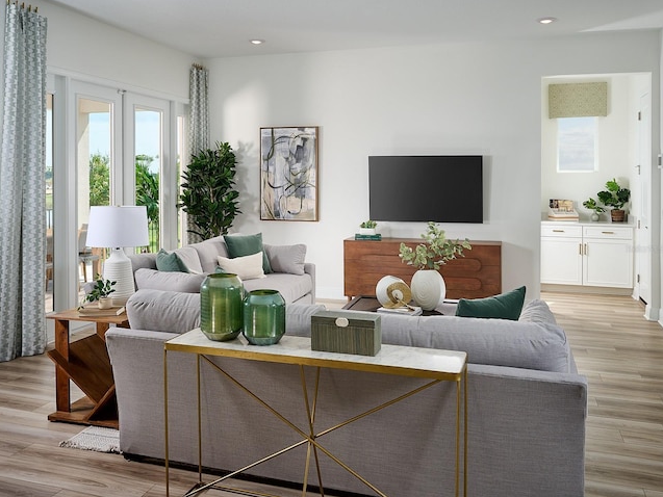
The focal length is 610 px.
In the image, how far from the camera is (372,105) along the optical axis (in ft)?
22.3

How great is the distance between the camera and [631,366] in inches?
176

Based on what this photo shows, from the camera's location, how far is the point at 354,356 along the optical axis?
2131 mm

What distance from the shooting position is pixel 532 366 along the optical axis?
2255 mm

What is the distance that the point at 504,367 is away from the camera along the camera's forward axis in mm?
2265

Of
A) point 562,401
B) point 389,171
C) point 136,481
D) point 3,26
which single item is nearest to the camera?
point 562,401

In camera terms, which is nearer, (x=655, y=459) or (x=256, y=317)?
(x=256, y=317)

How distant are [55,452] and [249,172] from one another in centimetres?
477

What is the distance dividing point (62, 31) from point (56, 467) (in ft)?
12.6

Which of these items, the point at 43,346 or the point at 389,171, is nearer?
the point at 43,346

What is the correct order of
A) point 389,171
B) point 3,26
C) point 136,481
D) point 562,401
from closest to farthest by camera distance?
point 562,401 < point 136,481 < point 3,26 < point 389,171

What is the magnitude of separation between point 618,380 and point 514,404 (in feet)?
7.74

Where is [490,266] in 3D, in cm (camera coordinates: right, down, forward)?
(160, 18, 615)

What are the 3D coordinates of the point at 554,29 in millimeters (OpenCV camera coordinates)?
(2143, -2109, 5889)

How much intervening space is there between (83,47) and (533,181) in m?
4.54

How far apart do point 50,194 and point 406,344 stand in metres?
3.98

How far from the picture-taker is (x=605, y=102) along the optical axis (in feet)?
24.6

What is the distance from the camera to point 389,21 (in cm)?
557

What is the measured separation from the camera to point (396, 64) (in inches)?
264

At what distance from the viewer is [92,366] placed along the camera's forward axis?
139 inches

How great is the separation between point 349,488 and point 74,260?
3877 mm

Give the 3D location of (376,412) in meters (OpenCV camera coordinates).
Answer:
(0.17, 0.64, 2.38)
